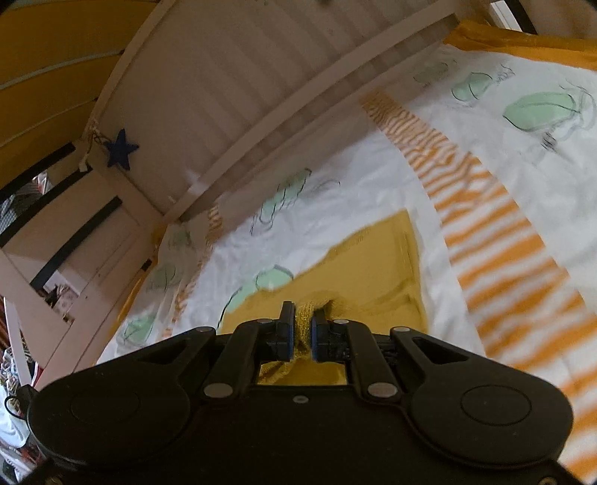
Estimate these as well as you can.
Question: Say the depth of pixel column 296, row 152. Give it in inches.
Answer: 37.9 inches

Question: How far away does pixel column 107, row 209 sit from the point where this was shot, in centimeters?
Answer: 114.0 centimeters

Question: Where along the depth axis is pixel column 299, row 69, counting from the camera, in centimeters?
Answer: 89.4 centimeters

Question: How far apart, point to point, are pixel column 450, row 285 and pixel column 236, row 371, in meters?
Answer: 0.227 meters

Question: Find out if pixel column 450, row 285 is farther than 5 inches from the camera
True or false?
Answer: true

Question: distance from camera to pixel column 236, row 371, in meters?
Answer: 0.064 meters

